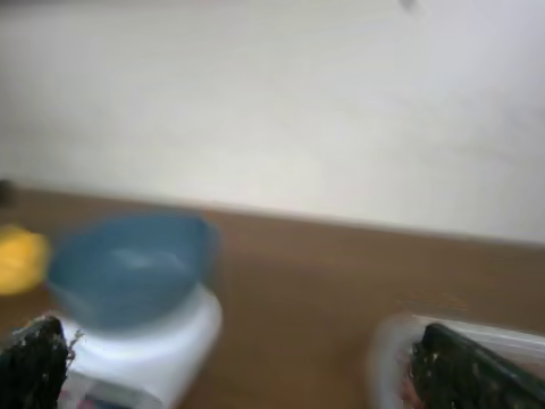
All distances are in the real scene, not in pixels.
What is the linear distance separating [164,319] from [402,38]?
0.480 meters

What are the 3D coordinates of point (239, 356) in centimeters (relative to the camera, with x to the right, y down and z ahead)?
(-3.4, 15.1, 36.5)

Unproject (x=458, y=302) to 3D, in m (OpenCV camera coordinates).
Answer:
(0.216, 0.115, 0.445)

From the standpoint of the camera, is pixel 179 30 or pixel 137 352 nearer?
pixel 137 352

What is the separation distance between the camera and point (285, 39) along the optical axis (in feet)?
1.858

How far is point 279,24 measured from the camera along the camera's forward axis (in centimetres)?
56.1

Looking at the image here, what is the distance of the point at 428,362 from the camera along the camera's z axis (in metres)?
0.094

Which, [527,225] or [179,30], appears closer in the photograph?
[527,225]

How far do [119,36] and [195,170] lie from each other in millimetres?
275

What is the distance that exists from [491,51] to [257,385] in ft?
1.643

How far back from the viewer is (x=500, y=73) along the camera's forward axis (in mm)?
506

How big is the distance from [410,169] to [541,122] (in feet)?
0.560

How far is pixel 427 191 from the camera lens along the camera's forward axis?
1.929 feet

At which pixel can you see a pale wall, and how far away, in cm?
(340, 103), 57.8 cm

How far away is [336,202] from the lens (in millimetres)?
636

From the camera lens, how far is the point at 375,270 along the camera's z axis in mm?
512

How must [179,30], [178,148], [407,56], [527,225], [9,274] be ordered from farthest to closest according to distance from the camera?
1. [178,148]
2. [179,30]
3. [527,225]
4. [407,56]
5. [9,274]

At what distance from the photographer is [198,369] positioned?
34.6 cm
